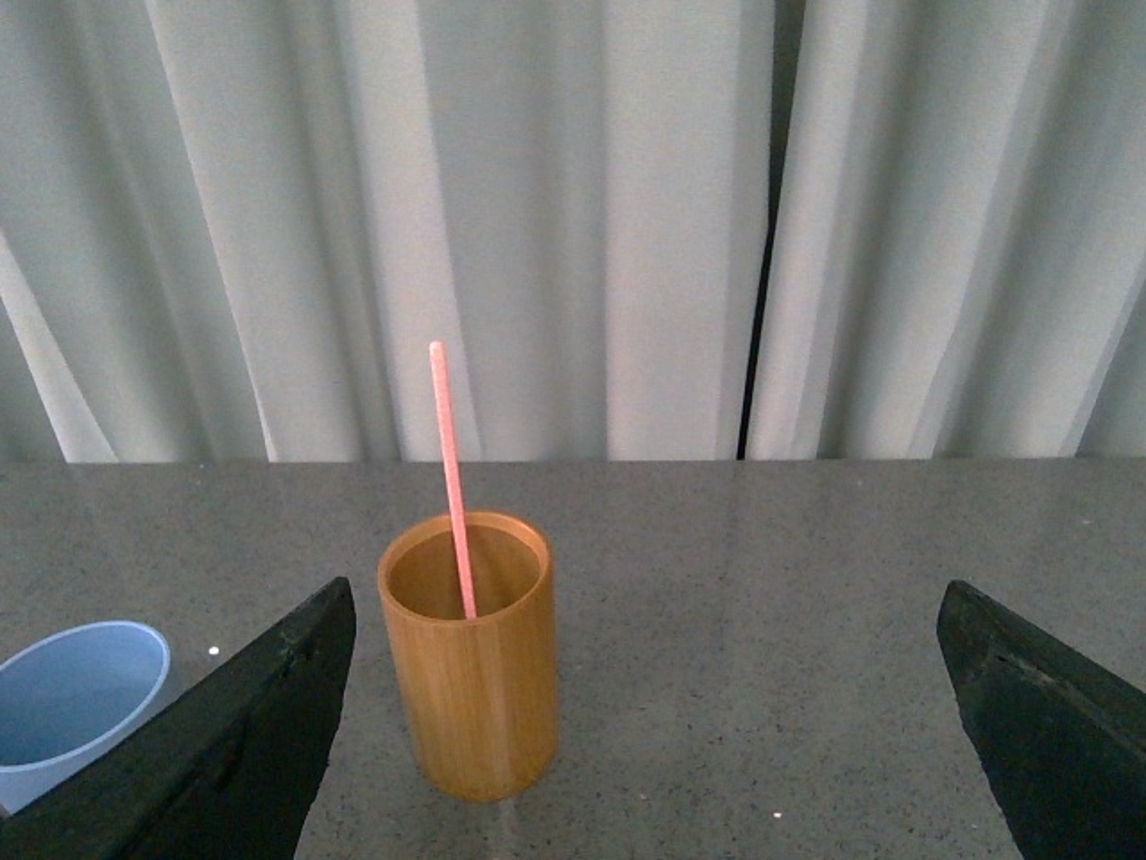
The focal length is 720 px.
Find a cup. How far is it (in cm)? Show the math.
Location: (478, 676)
Edge pixels: (394, 665), (554, 648)
Span in the image = √((554 − 394)² + (665 − 648)²) = 161 px
Real span ≈ 7.5 cm
Distance from the camera = focal length × real span ÷ span in the image = 720 × 7.5 ÷ 161 = 33.5 cm
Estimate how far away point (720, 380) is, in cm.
61.5
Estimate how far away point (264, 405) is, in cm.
62.4
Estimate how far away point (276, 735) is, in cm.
7.9
